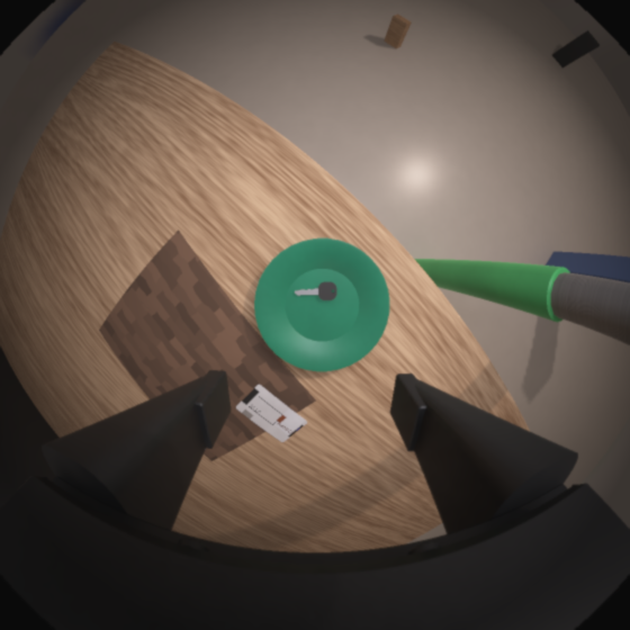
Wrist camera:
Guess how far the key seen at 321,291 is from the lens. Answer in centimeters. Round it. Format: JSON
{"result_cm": 28}
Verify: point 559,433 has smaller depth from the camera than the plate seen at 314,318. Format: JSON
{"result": false}
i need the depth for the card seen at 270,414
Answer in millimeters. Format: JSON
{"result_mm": 320}
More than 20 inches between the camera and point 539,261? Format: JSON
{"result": true}
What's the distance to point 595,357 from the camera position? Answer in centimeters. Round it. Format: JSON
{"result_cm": 107}
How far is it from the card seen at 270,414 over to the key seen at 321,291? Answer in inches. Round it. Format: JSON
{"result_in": 7}
